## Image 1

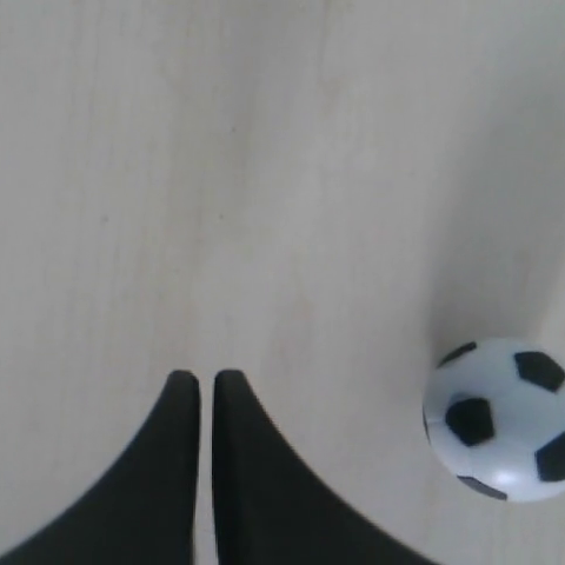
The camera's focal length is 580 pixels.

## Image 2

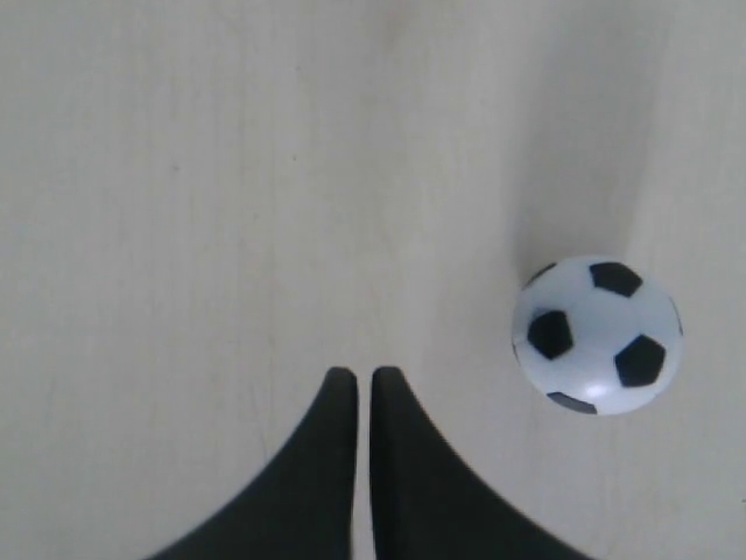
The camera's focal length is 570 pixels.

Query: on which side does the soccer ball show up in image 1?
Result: right
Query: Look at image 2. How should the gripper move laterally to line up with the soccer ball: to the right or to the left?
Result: right
